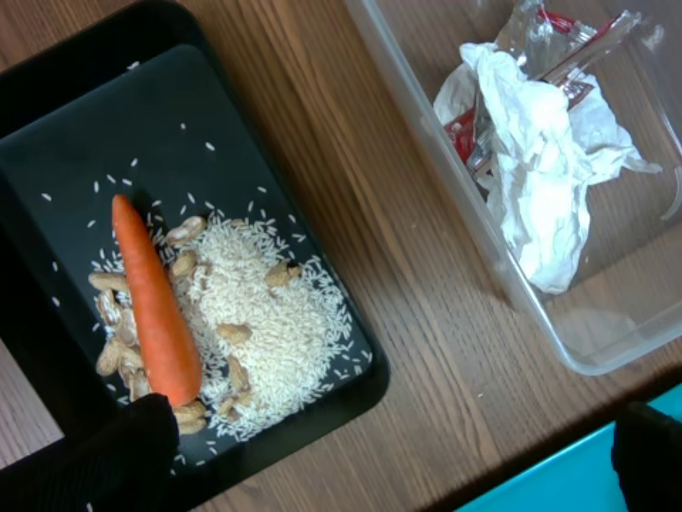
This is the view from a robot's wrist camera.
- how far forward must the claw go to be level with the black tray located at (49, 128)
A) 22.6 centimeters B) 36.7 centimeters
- A
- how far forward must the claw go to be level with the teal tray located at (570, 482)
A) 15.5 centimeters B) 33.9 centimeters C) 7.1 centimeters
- A
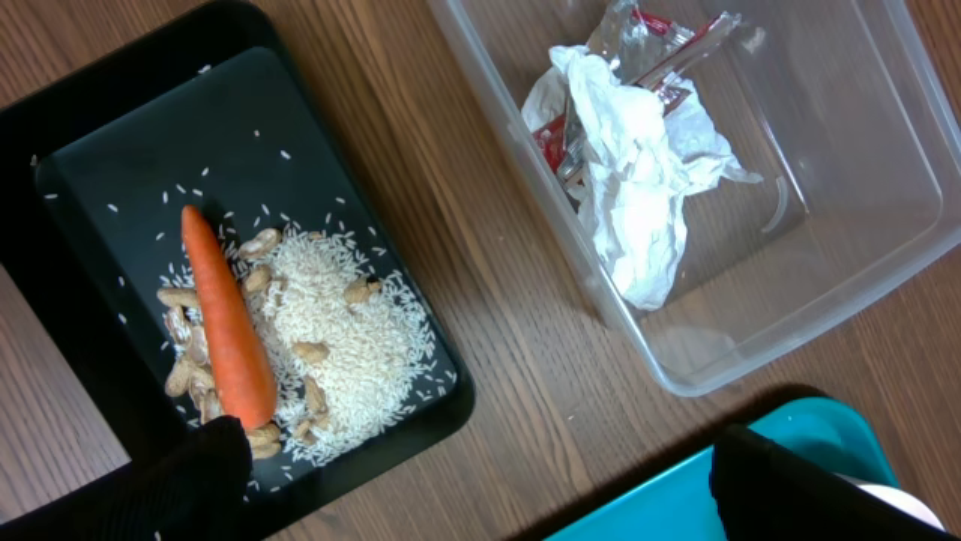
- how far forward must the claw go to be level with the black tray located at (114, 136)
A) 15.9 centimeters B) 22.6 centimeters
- B
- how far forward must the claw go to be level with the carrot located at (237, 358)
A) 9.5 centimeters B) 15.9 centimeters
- B
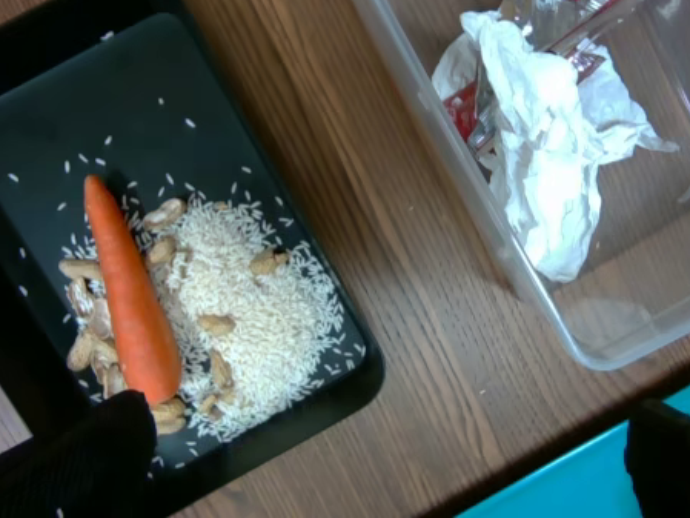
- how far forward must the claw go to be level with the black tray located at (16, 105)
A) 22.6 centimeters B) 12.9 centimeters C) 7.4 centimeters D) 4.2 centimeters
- A
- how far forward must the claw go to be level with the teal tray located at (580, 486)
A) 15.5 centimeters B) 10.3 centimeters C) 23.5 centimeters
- A
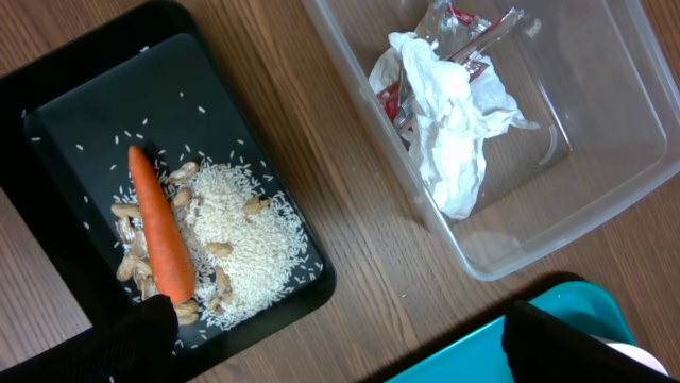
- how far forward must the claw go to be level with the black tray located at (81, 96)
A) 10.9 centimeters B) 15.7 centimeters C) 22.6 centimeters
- C
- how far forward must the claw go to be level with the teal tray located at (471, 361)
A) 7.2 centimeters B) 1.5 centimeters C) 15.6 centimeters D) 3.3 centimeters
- C
